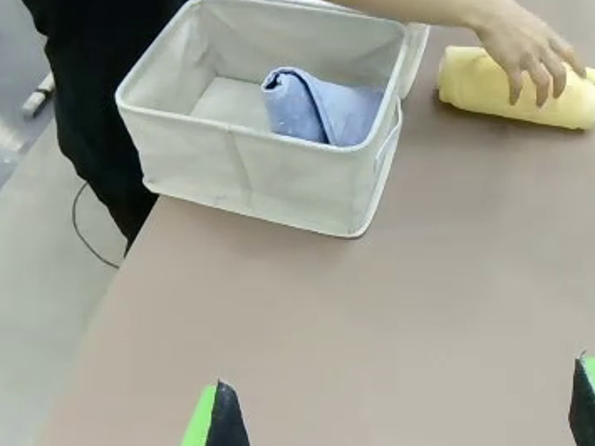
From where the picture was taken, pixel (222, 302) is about 63 centimetres away.
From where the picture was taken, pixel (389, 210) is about 69 centimetres away.
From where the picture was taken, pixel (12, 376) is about 150 centimetres away.
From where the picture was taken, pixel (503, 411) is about 55 centimetres away.
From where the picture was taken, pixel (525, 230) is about 67 centimetres away.
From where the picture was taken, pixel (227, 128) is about 58 centimetres away.
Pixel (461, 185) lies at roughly 71 centimetres from the camera.
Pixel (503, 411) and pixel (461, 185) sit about 28 centimetres from each other.
